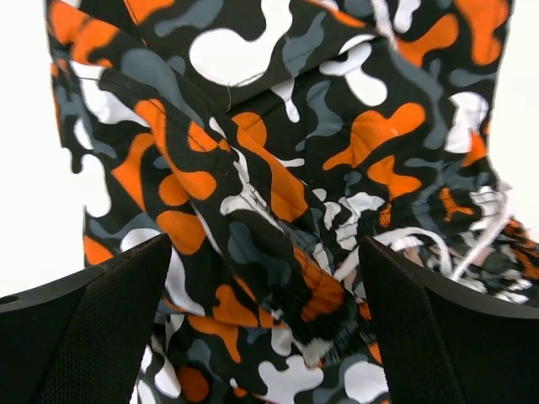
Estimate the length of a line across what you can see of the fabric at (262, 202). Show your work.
Physical size ≈ 23.3 cm
Edges: (87, 202), (496, 202)
Apparent size = 496 - 87 = 409 px
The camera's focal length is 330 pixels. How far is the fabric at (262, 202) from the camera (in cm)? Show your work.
Depth = focal length · physical size / apparent size = 330 · 23.3 / 409 = 18.8 cm
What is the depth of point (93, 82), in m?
0.138
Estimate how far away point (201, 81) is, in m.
0.175
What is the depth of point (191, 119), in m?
0.141
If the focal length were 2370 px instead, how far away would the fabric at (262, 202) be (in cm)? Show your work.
Depth = focal length · physical size / apparent size = 2370 · 23.3 / 409 = 135.0 cm
